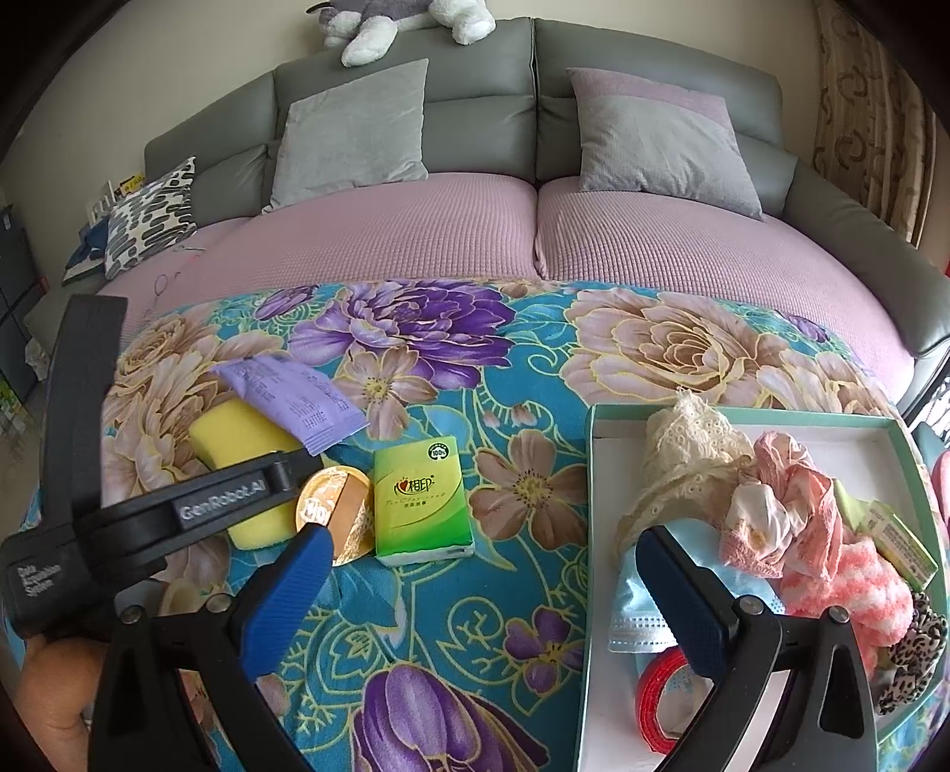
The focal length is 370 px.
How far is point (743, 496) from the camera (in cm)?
11.6
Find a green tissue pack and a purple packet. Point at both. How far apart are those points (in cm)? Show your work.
Green tissue pack: pixel (423, 521), depth ≈ 16.8 cm
Purple packet: pixel (295, 395), depth ≈ 18.7 cm
Offset in the image plane ≈ 9.9 cm
Depth offset = 18.7 - 16.8 = 1.9 cm
Total distance = √(offset in the image plane² + depth offset²) = √(9.9² + 1.9²) = 10.1 cm
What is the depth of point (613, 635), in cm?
11.3
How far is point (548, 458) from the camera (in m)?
0.212
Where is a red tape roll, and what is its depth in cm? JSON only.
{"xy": [661, 668], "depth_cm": 11.1}
